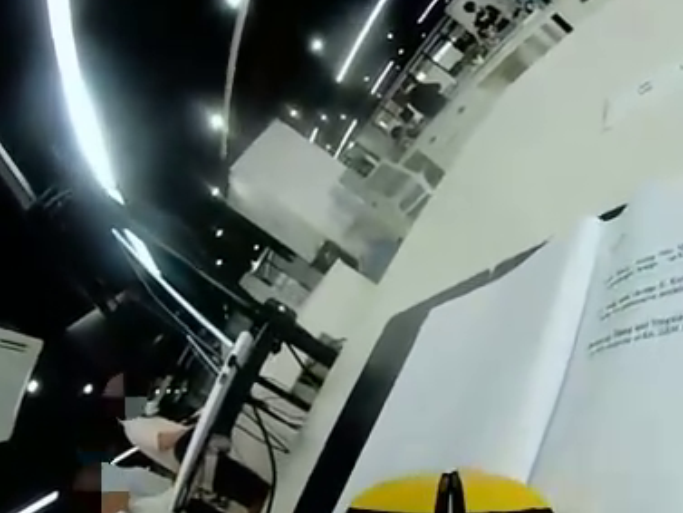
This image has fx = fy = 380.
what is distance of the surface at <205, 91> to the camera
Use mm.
Looks like 3527 mm.
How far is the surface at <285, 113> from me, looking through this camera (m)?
Approximately 4.915 m.
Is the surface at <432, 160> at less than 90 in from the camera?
No.
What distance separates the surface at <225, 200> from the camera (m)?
It's 4.939 m away.
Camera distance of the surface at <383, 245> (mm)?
Approximately 4144 mm.
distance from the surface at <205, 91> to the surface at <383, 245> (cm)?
I'd say 255.9 cm.
